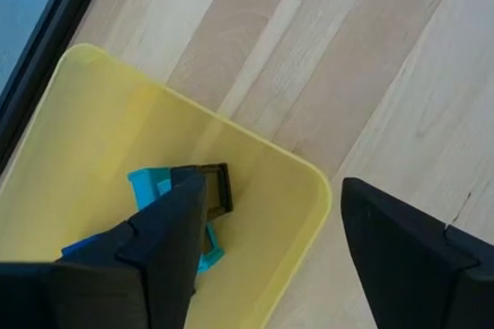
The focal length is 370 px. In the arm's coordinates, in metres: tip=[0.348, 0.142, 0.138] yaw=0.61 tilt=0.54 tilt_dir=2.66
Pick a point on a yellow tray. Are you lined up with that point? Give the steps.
Yellow tray: at (115, 124)
Where the gripper would land: (312, 181)
Error right in the image ≈ -0.153 m
Error up in the image ≈ 0.045 m
Image right, in the arm's axes = (cos(yaw), sin(yaw)) = (cos(0.61), sin(0.61)) = (0.820, 0.573)
Image up, in the arm's axes = (-sin(yaw), cos(yaw)) = (-0.573, 0.820)
Move = error right × image right + error up × image up = -0.153 × (0.820, 0.573) + 0.045 × (-0.573, 0.820) = (-0.151, -0.051) m
New position = tip + move = (0.348, 0.142) + (-0.151, -0.051) = (0.197, 0.091) m
Distance to move = √((-0.151)² + (-0.051)²) = 0.159 m
Lined up (within 0.02 m)? 0.159 ≥ 0.02, so no
